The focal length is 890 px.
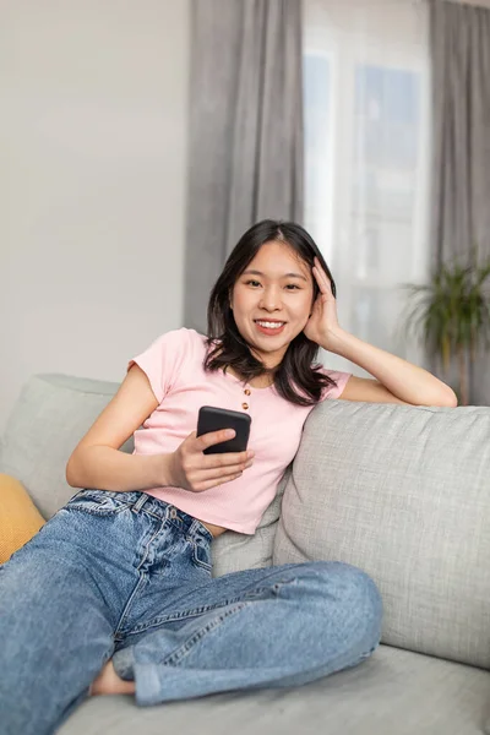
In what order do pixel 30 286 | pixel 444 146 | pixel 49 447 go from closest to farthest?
pixel 49 447
pixel 30 286
pixel 444 146

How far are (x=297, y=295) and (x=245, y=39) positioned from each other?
10.6 feet

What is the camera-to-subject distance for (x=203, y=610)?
1.40 metres

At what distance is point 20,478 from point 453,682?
1263 mm

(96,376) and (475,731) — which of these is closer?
(475,731)

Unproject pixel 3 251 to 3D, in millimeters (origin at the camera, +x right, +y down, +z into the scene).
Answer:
(-1122, -537, 4129)

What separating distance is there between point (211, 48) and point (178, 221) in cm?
90

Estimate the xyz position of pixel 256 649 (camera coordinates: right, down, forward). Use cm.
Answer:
(2, 39, 123)

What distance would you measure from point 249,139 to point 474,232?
153cm

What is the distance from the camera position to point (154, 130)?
4484mm

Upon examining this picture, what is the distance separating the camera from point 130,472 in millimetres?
1566

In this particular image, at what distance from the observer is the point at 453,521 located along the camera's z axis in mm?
1425

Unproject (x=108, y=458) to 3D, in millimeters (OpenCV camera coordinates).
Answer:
(-244, 163, 1592)

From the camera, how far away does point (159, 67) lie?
4.48m

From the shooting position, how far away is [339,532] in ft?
5.10

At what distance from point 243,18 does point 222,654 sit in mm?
4035

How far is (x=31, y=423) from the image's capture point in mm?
2295

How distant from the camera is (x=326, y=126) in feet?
16.1

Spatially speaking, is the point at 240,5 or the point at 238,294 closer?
the point at 238,294

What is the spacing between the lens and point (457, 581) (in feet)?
4.56

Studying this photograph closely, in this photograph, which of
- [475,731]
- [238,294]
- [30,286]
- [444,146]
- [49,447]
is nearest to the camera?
[475,731]

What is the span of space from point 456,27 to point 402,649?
4544 millimetres

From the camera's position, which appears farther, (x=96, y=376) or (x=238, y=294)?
(x=96, y=376)
